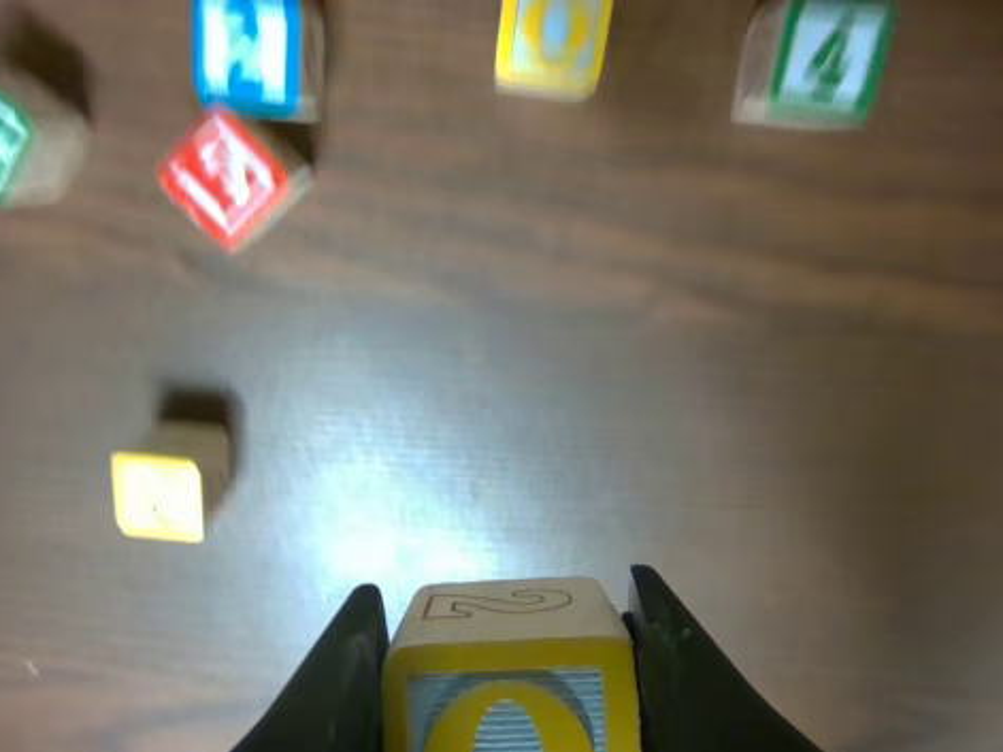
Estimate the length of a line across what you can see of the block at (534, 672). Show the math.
Real size ≈ 2.8 cm
Edges: (384, 672), (633, 672)
Size in pixels = 633 - 384 = 249 px
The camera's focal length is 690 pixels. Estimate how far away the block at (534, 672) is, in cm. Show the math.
Distance from the camera = focal length * real size / size in pixels = 690 * 2.8 / 249 = 7.8 cm
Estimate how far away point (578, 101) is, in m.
0.225
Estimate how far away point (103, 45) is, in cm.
22.0
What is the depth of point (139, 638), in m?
0.294
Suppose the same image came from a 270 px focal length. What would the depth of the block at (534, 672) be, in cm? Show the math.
Distance from the camera = focal length * real size / size in pixels = 270 * 2.8 / 249 = 3.0 cm
